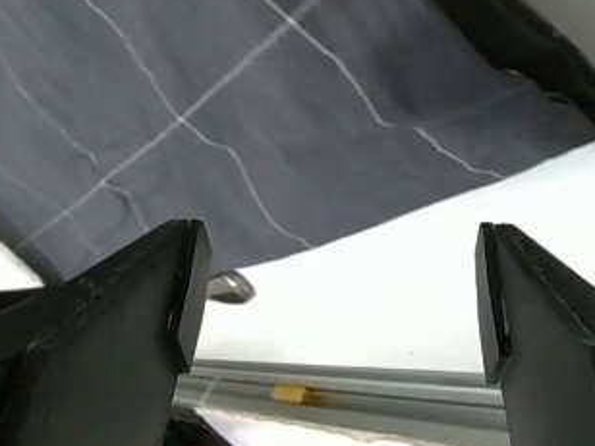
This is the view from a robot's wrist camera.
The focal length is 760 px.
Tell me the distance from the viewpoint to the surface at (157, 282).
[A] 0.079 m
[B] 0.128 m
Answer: B
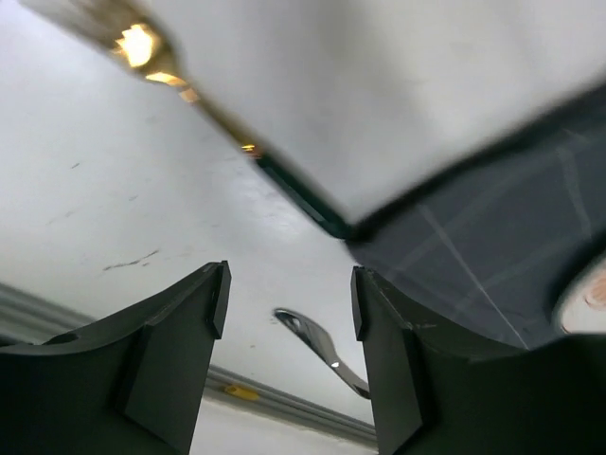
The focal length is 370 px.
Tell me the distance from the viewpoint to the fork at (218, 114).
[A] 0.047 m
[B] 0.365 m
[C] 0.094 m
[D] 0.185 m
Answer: D
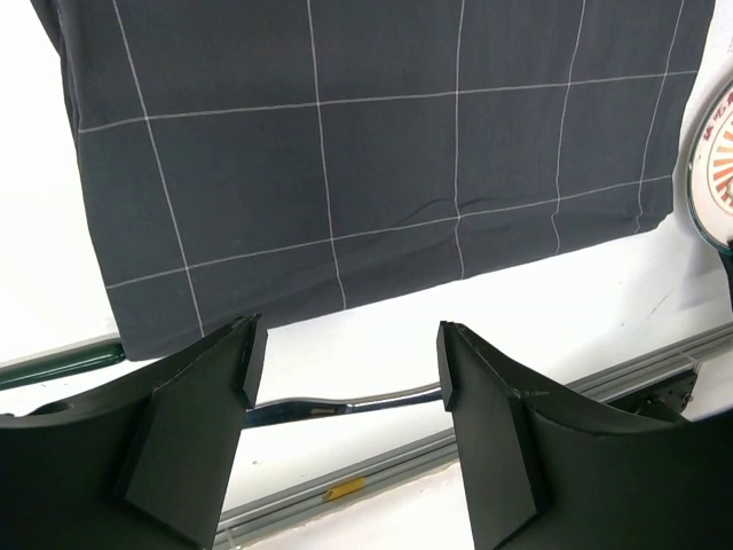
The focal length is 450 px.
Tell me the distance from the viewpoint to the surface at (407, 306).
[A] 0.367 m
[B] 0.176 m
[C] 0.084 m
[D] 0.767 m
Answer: A
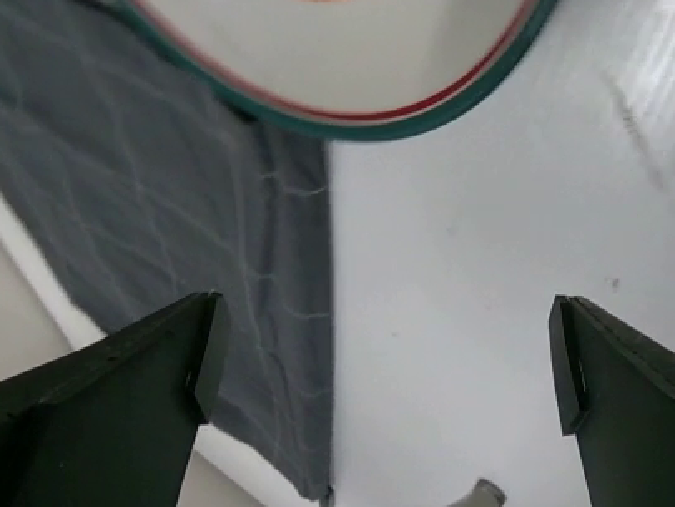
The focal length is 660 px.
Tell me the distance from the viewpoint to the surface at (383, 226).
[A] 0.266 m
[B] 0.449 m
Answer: A
